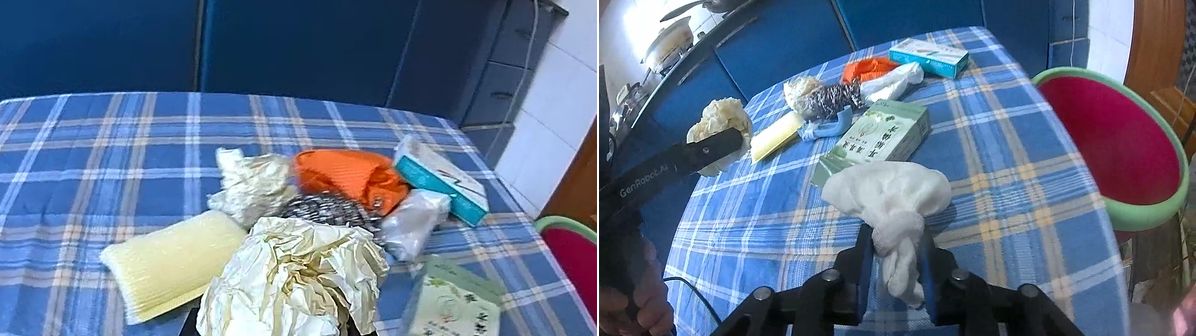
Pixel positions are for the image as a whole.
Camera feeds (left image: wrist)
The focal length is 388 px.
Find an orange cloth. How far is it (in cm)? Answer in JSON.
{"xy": [348, 173], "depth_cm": 26.9}
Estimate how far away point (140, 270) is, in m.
0.202
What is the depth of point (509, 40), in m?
0.932
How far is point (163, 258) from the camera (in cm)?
21.0
